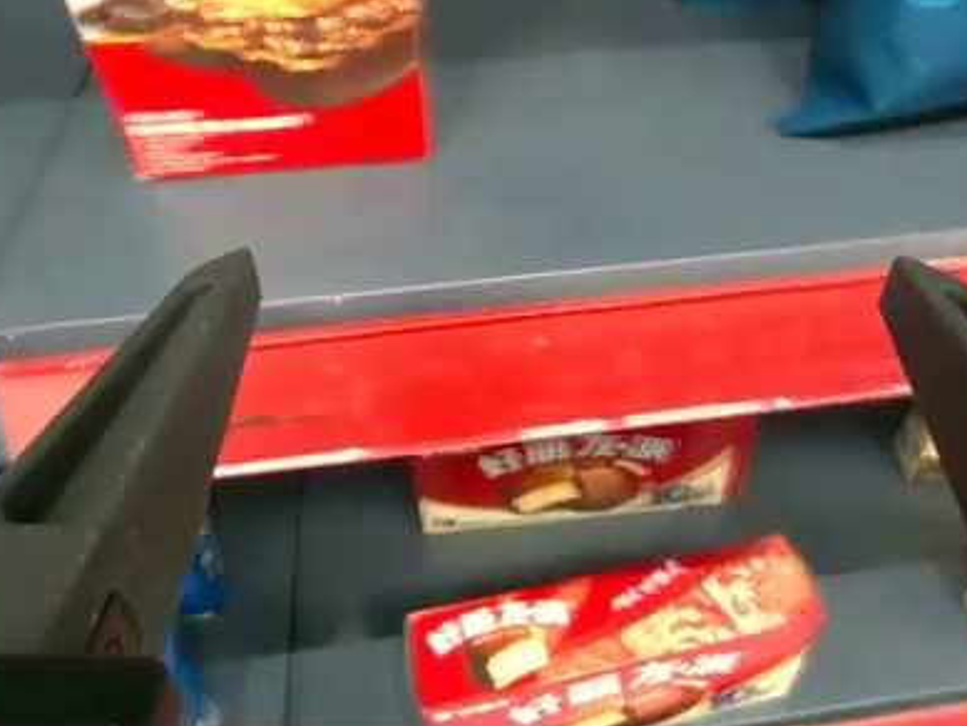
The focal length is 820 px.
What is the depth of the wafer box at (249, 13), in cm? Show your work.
Actual size: about 10.7 cm
Edges: (76, 20), (426, 7)
Apparent size = sqrt((426 - 76)^2 + (20 - 7)^2) = 350 px
Distance from the camera = focal length * actual size / apparent size = 820 * 10.7 / 350 = 25.1 cm
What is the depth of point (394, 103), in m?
0.282
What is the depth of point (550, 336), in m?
0.236
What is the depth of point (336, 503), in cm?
66.2
